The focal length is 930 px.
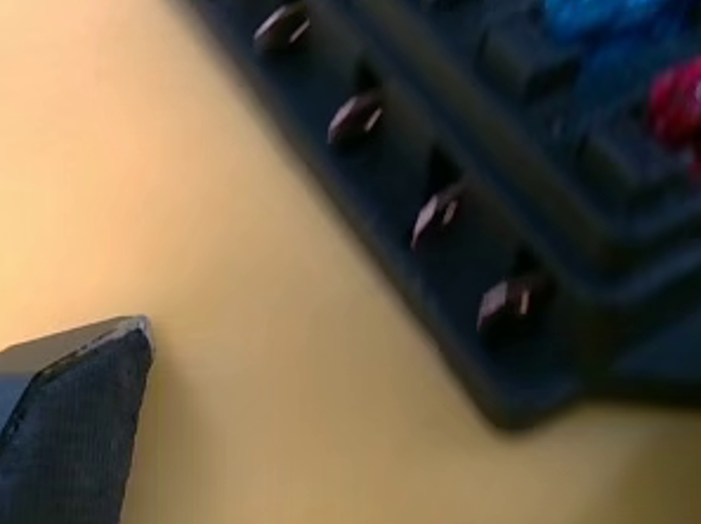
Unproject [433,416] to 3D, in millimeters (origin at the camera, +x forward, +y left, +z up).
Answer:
(104, -9, -17)

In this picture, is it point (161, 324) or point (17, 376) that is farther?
point (161, 324)

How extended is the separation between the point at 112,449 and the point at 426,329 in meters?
0.039

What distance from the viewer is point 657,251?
3.46 inches

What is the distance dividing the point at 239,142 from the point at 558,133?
52 mm

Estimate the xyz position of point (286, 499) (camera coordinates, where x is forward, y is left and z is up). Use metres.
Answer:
(0.097, 0.007, -0.025)

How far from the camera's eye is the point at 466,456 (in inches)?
4.00

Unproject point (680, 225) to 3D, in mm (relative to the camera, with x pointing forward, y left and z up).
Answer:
(87, -31, 4)

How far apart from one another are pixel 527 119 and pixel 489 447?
0.036m

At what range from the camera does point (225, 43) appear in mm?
130

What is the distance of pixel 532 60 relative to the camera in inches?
3.50

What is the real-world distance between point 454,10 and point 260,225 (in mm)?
37

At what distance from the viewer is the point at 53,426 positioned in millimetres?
74

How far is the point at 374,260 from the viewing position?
0.376 feet

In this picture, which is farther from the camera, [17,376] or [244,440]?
[244,440]

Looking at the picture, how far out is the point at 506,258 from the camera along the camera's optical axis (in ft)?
0.324

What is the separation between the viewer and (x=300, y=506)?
3.82 inches

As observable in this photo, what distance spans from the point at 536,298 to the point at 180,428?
41 mm

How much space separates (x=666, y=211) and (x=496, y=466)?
34 mm

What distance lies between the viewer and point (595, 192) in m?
0.086
